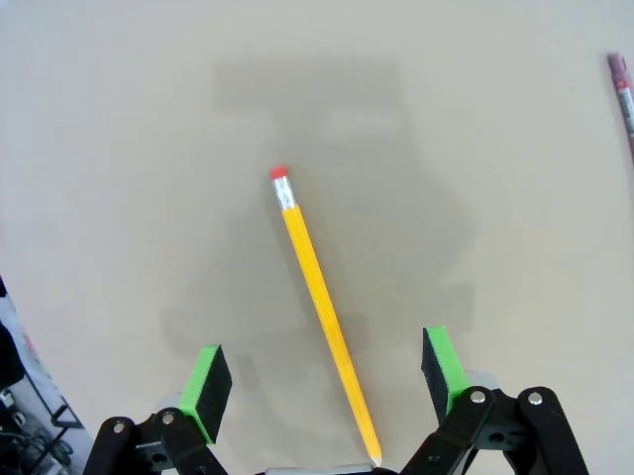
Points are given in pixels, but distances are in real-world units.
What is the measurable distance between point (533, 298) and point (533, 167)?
6.8 cm

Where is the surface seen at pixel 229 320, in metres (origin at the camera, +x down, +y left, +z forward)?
(0.038, 0.046, 0.173)

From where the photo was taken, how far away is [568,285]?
0.530 ft

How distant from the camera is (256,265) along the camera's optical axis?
16.4cm

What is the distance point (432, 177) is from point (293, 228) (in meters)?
0.06

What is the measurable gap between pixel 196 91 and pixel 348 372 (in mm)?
150

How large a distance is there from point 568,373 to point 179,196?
24.4 cm

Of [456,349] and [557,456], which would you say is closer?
[557,456]

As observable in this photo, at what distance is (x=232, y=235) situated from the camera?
6.33 inches

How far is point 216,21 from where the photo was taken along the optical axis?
133mm

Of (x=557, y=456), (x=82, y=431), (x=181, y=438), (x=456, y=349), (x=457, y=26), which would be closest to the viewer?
(x=557, y=456)

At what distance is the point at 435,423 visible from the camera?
18.8 centimetres

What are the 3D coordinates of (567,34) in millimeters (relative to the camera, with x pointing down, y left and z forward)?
(-104, -121, 125)

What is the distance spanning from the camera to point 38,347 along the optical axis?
0.19 meters

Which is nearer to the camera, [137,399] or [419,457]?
[419,457]

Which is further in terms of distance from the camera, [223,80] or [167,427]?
[223,80]

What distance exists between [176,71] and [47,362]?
21.3 cm

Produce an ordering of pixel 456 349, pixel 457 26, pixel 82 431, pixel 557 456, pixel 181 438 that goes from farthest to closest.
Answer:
pixel 82 431 → pixel 456 349 → pixel 457 26 → pixel 181 438 → pixel 557 456

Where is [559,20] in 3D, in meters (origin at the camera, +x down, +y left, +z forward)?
(-0.110, -0.117, 0.124)

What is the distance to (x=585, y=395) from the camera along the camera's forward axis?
0.18 metres

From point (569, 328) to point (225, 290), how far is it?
19.0 cm

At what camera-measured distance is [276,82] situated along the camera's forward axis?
0.463 feet

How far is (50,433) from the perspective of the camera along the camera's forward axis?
149.4 cm
